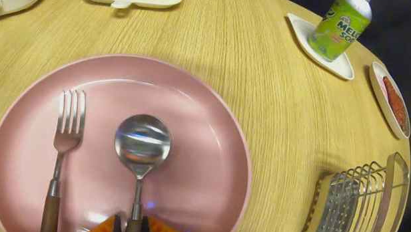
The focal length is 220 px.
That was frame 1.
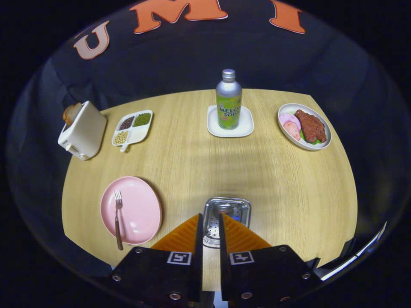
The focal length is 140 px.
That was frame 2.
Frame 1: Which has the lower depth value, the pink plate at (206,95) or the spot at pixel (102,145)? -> the spot at pixel (102,145)
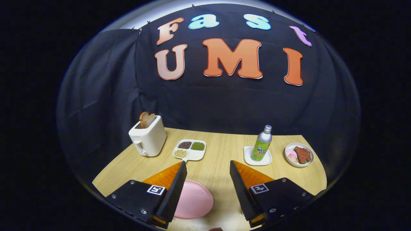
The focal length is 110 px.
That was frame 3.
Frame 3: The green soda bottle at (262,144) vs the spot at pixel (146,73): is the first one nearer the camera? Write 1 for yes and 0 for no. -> 1
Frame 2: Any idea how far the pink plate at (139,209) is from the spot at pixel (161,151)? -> approx. 20.1 centimetres
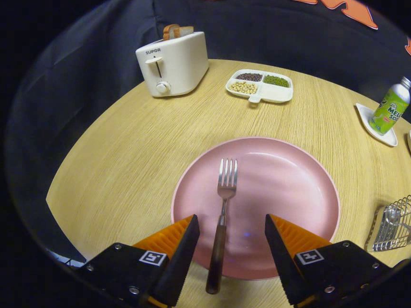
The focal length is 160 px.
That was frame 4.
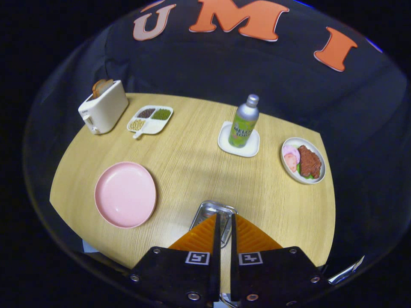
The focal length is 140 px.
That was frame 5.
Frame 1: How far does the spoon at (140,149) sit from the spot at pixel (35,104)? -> approx. 10.3 centimetres
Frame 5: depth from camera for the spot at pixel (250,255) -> approx. 5.9 centimetres
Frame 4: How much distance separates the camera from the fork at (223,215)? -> approx. 15.9 centimetres
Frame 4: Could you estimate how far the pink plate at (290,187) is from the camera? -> approx. 18.2 centimetres
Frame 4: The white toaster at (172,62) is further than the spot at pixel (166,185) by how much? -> approx. 5.3 centimetres
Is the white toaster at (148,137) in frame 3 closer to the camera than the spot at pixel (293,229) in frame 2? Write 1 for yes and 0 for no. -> 0
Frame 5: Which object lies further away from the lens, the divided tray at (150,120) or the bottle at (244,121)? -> the divided tray
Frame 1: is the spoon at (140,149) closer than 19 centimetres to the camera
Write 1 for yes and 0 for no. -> 1
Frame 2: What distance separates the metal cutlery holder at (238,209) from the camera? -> approx. 25.6 centimetres
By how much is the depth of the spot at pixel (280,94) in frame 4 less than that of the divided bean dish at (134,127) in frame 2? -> 15.6 centimetres
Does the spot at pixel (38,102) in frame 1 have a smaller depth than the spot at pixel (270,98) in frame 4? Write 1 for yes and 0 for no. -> 1
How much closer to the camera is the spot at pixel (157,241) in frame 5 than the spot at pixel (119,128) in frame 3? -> 50.2 centimetres
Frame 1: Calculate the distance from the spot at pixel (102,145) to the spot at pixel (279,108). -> approx. 19.7 centimetres
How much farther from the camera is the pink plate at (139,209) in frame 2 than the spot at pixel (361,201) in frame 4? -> 16.8 centimetres
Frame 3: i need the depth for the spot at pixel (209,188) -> approx. 31.0 centimetres
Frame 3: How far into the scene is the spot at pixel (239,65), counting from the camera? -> approx. 51.7 centimetres
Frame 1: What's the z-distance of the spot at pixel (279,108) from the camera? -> approx. 24.9 centimetres
